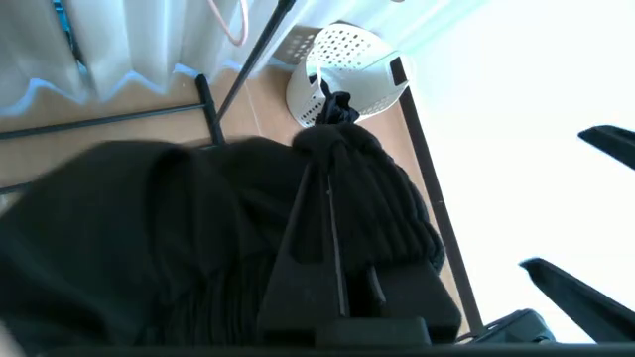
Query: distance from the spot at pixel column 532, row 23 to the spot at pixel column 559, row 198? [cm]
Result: Estimated: 66.0 cm.
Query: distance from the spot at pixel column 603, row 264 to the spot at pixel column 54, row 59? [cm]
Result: Estimated: 188.2 cm.
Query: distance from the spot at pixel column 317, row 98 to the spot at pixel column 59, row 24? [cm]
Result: Estimated: 74.5 cm.
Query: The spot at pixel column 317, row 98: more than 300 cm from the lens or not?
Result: Nope
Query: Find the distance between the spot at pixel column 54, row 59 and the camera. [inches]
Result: 34.1 in, roughly.
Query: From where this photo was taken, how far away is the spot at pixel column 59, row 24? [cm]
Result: The spot at pixel column 59, row 24 sits about 75.5 cm away.
